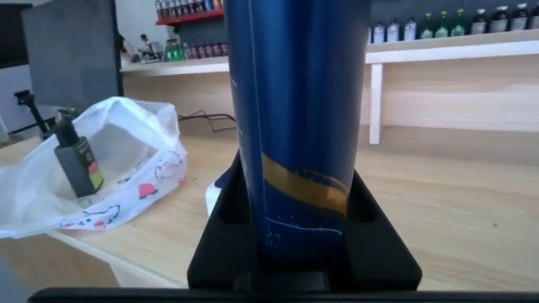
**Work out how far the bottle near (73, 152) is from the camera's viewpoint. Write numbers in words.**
Forty-eight centimetres.

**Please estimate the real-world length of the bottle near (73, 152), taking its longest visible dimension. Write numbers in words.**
Fourteen centimetres.

